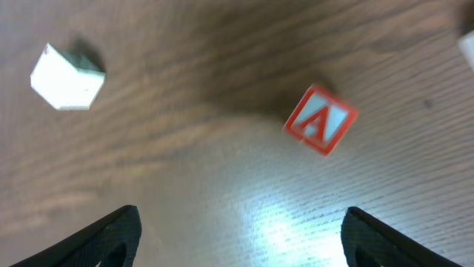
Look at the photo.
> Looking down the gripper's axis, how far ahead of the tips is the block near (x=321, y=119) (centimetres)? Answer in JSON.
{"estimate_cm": 5}
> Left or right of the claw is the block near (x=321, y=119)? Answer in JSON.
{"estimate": "right"}
